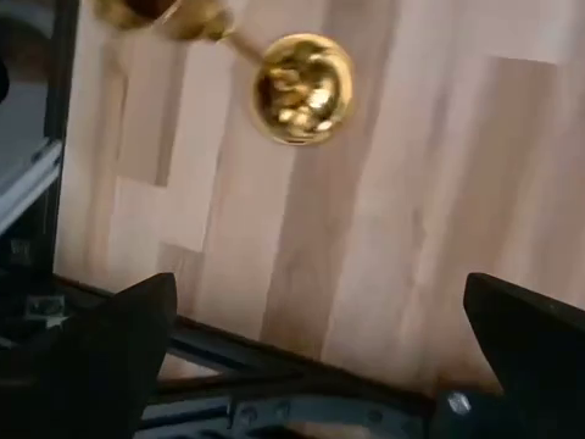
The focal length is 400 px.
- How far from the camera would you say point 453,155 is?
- About 0.239 m
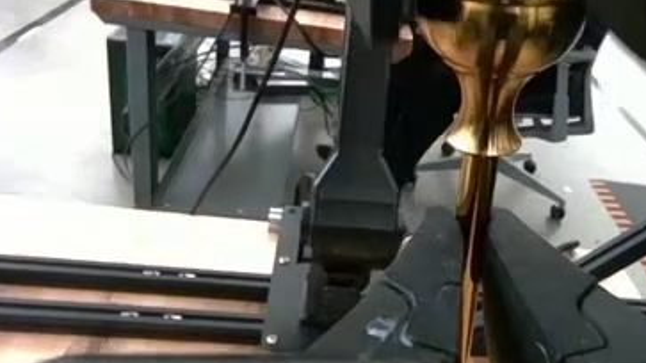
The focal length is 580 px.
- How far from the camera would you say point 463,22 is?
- About 0.086 m
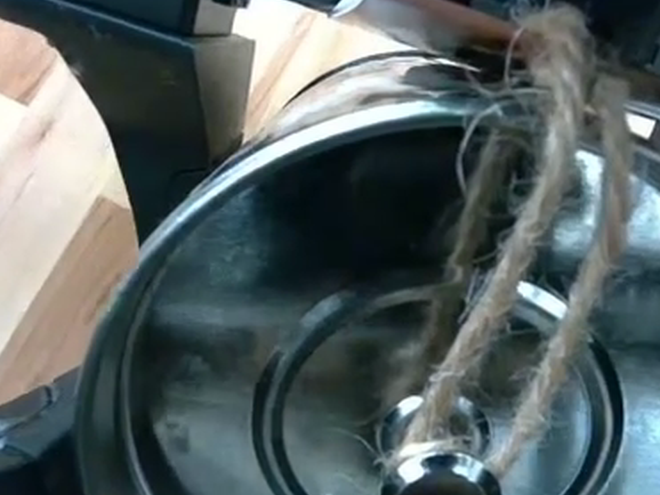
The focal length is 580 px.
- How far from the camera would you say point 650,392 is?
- About 0.071 m
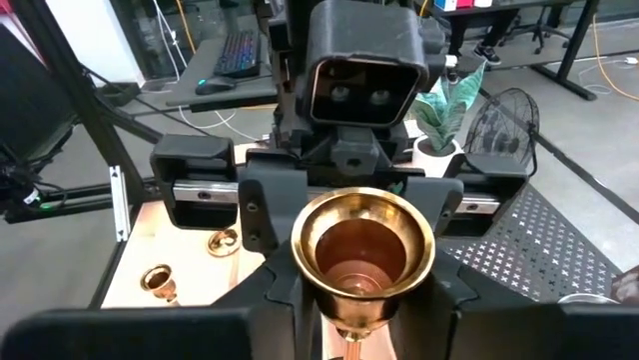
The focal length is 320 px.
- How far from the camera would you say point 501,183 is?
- About 0.174 m
